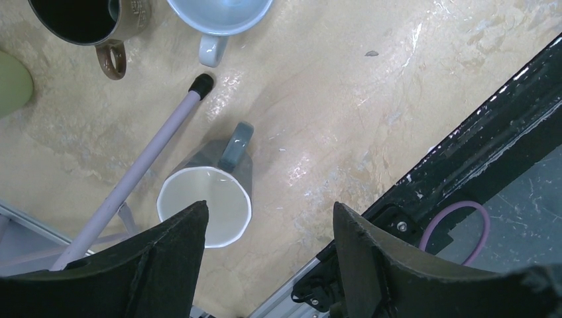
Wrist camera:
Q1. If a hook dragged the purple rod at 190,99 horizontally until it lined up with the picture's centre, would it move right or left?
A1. right

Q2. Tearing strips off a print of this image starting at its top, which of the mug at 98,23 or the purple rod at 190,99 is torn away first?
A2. the mug

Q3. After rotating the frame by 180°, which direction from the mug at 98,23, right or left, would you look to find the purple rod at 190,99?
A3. left

